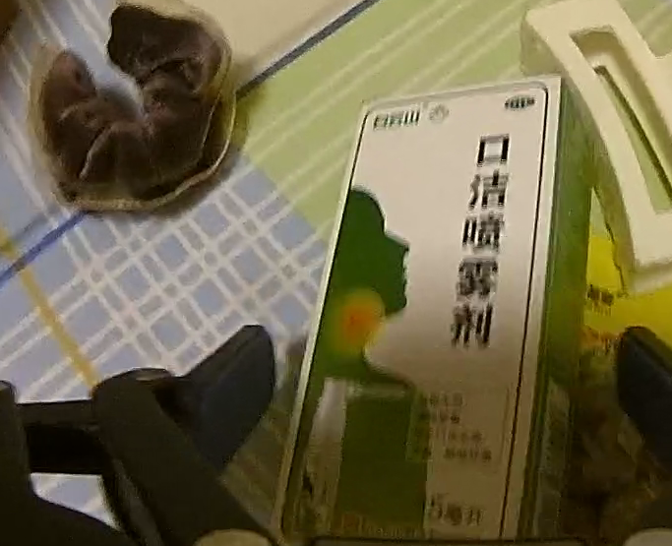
Camera-to-spot at pixel (x=198, y=102) range (inches)? Round it. Digits only. Answer: 7
What is the depth value of the spot at pixel (x=133, y=289) (inches)? Round it. Digits only. Answer: 8
Need the camera-distance difference: the spot at pixel (x=454, y=22) minus the spot at pixel (x=430, y=244). Give it in inches. Round it. Digits only. Answer: 3
how far is it the spot at pixel (x=454, y=22) to the spot at pixel (x=591, y=52)
Give it in inches. Round it. Digits only. Answer: 2
What's the 3D distance the spot at pixel (x=198, y=102) to the spot at pixel (x=133, y=289) (inches)? Round it. Digits only. Answer: 2
What's the camera depth reading for the spot at pixel (x=640, y=137) (inches)? Round it. Digits only. Answer: 7
Which is nearer to us in this shot, the spot at pixel (x=658, y=539) or the spot at pixel (x=591, y=52)? Answer: spot at pixel (x=658, y=539)
